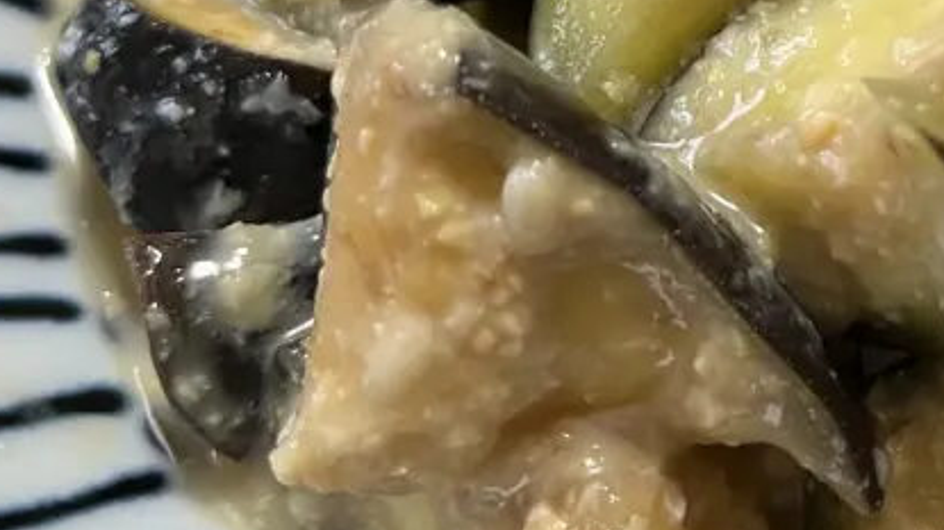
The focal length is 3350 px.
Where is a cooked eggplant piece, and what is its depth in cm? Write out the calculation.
Position in the image: (528, 280)
Edge pixels: (330, 183), (860, 449)
Size in pixels = √((860 - 330)² + (449 - 183)²) = 593 px
True size ≈ 4.1 cm
Depth = focal length × true size / size in pixels = 3350 × 4.1 / 593 = 23.2 cm
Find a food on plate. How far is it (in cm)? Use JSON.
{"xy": [924, 10], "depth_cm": 24.6}
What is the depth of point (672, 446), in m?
0.242
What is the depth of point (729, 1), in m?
0.256
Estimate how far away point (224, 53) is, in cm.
26.4
